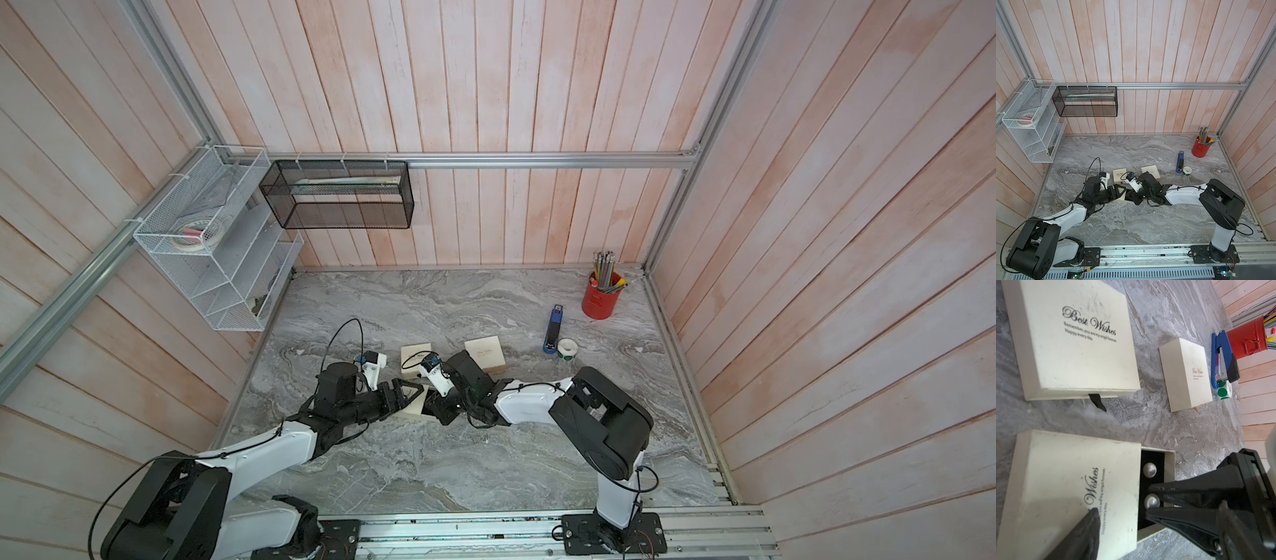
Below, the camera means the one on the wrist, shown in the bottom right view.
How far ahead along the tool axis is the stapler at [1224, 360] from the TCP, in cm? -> 35 centimetres
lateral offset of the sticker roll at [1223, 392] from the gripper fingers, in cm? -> right: 17 centimetres
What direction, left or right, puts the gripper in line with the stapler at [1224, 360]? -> right
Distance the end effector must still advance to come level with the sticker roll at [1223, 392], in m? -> 0.34 metres
